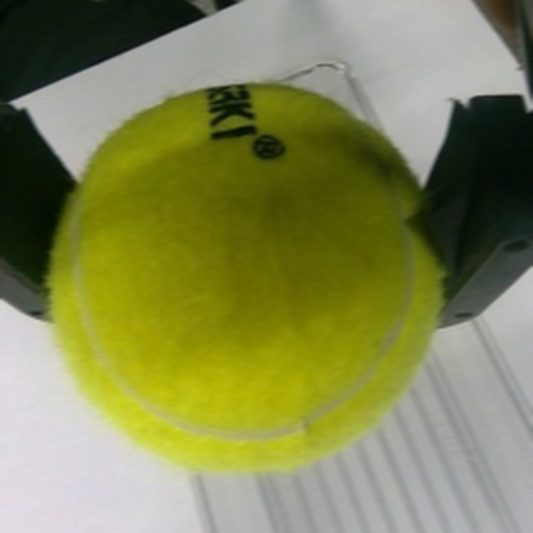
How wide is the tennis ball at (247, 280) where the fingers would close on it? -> The physical width of the tennis ball at (247, 280) comes out to 65mm.
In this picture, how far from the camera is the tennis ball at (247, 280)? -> From the lens, the tennis ball at (247, 280) is about 75mm away.
